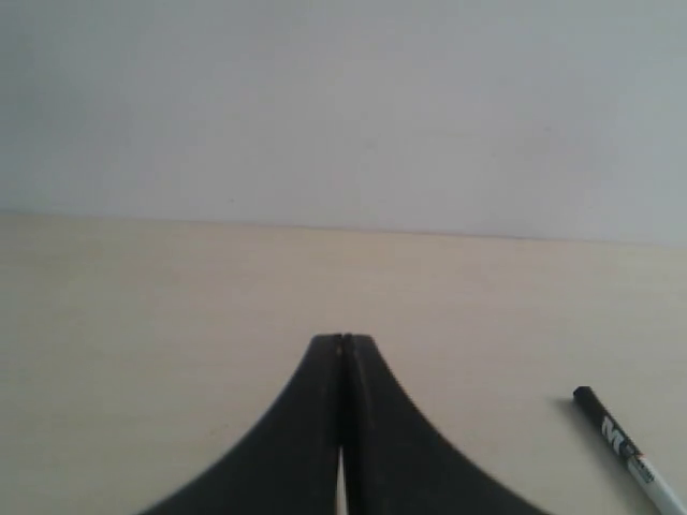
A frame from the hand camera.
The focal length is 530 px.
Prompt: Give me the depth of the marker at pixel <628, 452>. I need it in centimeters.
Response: 39.4 centimeters from the camera.

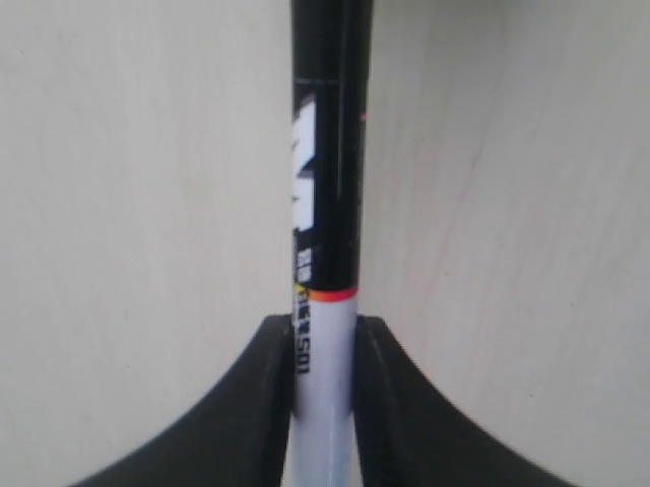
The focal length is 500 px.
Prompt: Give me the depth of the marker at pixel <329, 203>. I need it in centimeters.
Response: 8.9 centimeters from the camera.

